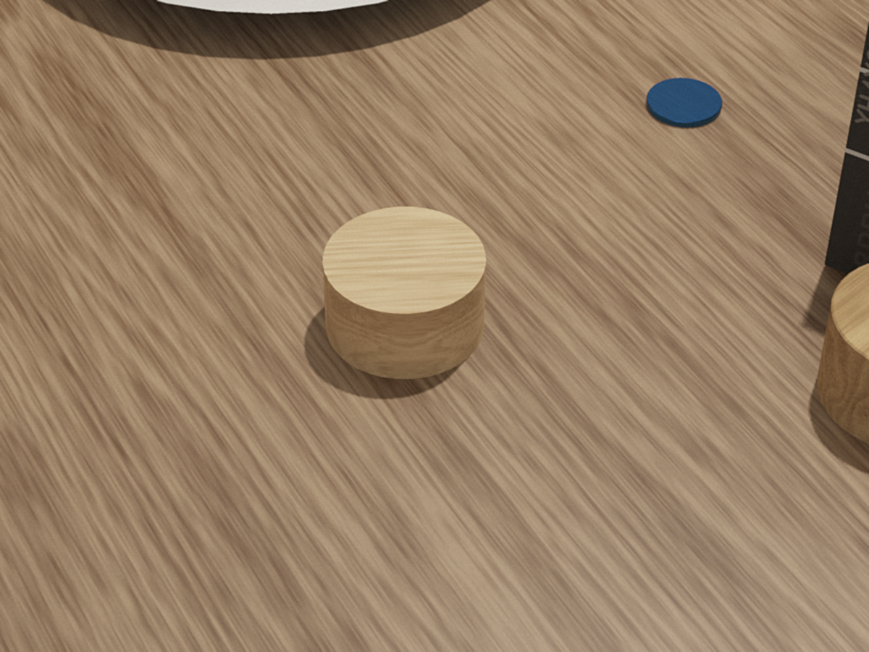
spatial distance the coin at <683, 102> to point <143, 132>	0.149 m
range to the cylinder at <404, 292>	0.456 m
deeper of the coin at <683, 102> and point <476, 282>	the coin at <683, 102>
depth of point <143, 132>	0.535 m
farther target (point <358, 233>, point <225, 65>)	point <225, 65>
point <859, 286> z distance from camera	0.451 m
depth reading for point <22, 512>	0.433 m
point <368, 302> distance from viewpoint	0.453 m
